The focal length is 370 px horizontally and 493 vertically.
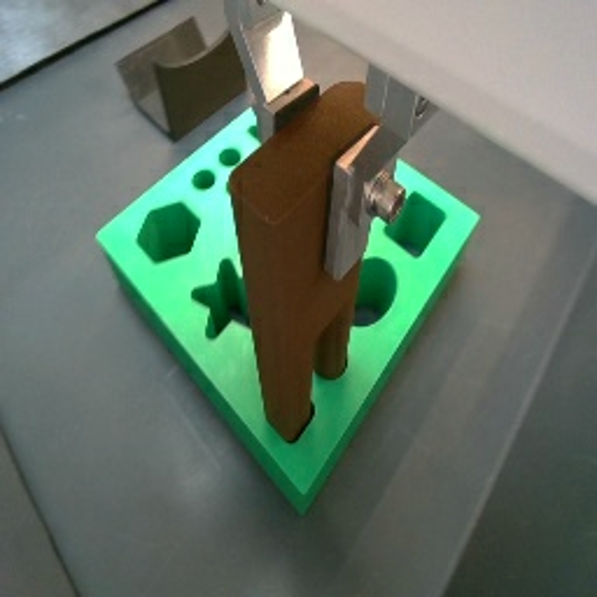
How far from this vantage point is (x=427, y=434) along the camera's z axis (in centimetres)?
27.9

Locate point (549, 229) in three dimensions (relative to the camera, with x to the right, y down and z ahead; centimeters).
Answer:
(26.5, -5.5, 37.1)

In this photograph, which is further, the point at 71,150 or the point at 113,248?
the point at 71,150

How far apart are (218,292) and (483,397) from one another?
222 mm

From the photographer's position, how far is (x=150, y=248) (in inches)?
12.74

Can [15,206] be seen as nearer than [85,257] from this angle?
No

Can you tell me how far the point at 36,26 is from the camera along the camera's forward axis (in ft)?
1.62

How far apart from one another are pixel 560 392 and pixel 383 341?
0.15 m

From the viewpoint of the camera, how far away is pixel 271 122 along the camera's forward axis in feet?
0.44

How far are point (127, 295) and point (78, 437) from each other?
0.10 m

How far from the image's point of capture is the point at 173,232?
1.098 feet

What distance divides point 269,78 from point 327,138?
2.7cm

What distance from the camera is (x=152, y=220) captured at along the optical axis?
1.038 ft

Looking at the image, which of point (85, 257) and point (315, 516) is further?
point (85, 257)

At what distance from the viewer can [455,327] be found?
320 millimetres

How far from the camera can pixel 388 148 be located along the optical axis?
0.12 meters

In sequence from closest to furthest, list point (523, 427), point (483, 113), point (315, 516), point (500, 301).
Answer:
point (483, 113) → point (315, 516) → point (523, 427) → point (500, 301)

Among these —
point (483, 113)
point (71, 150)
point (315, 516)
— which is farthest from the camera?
point (71, 150)

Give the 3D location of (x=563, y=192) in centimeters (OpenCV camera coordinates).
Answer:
(29.7, -8.9, 39.6)

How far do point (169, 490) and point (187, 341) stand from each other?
8.2 cm

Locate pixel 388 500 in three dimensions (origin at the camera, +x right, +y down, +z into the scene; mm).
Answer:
(69, 106, 259)

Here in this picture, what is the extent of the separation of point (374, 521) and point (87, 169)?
40.0cm

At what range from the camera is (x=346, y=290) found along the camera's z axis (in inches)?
7.11
